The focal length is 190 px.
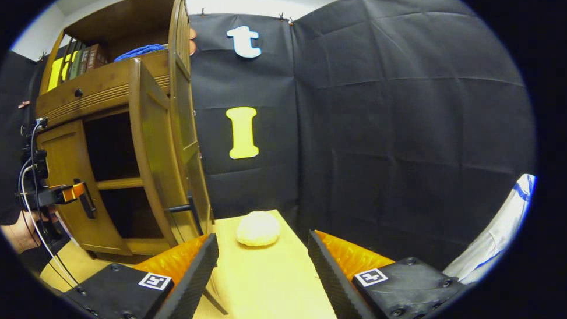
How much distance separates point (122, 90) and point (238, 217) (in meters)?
0.771

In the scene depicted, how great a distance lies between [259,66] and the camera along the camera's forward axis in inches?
37.64

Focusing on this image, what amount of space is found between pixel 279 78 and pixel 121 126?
0.917m

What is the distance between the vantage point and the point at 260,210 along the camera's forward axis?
3.520ft

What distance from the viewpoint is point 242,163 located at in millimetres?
989

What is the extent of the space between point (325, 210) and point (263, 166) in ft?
1.491

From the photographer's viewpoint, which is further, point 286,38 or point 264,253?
point 286,38

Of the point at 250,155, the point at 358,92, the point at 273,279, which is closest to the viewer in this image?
the point at 273,279

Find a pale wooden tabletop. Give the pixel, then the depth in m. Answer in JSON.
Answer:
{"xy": [257, 286], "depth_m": 0.430}

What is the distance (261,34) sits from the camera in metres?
0.934

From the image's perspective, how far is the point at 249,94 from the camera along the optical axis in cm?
95.5

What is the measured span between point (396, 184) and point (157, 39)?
132.8 centimetres

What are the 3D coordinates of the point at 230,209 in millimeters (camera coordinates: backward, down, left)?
(-997, 329, 294)

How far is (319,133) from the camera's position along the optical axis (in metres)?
0.986

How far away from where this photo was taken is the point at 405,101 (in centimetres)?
58.1

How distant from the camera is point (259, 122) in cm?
100.0

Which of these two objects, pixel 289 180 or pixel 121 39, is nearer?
pixel 121 39

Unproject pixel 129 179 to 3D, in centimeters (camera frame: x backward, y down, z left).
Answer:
(-42.7, 7.8, 46.8)
